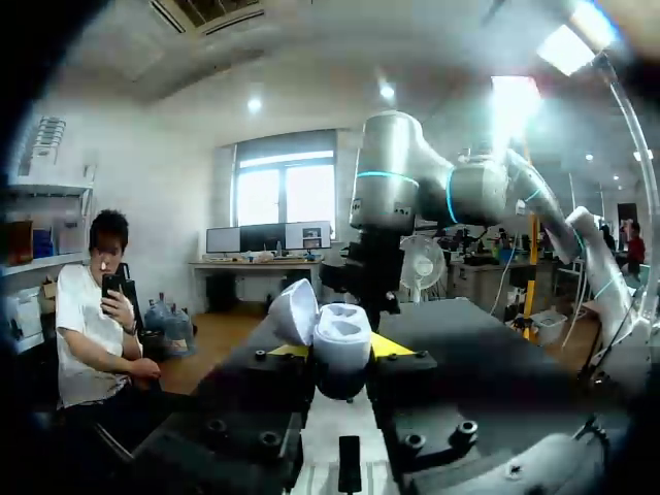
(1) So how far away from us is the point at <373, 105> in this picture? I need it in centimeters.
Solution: 223.3cm.
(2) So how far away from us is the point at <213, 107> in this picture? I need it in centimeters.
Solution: 183.0cm.
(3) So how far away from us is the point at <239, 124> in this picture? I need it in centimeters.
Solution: 233.3cm.
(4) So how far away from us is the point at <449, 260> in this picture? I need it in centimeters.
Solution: 175.2cm.
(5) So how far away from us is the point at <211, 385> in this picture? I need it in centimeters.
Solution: 28.3cm.
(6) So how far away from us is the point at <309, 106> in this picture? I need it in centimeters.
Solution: 220.8cm.
